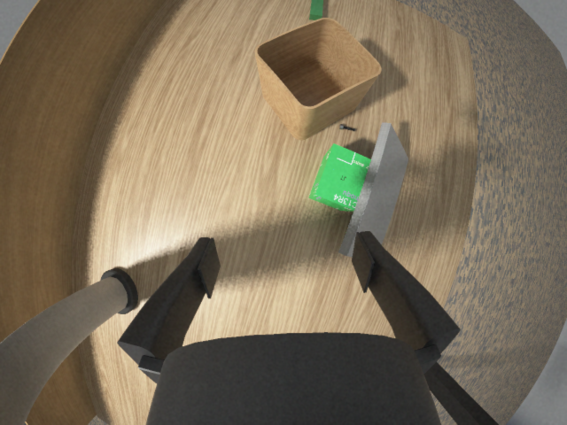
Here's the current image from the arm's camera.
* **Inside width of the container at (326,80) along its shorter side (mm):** 109
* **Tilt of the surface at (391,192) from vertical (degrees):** 44
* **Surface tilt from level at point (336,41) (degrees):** 90
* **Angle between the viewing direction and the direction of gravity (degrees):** 1
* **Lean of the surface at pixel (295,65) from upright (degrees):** 0
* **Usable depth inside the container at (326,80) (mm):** 112
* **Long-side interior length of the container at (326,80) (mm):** 121
